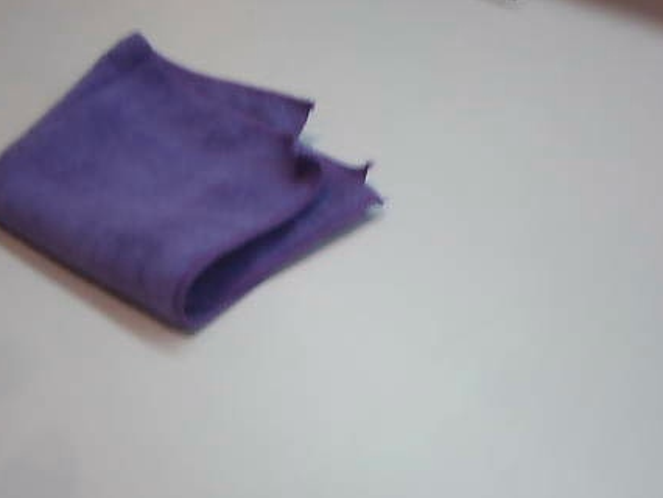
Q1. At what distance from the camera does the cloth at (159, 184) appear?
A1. 0.376 m

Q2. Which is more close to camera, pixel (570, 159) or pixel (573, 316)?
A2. Pixel (573, 316)

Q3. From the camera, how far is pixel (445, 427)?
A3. 0.283 m

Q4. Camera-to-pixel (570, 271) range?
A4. 0.350 m

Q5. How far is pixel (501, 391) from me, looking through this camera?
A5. 0.296 m

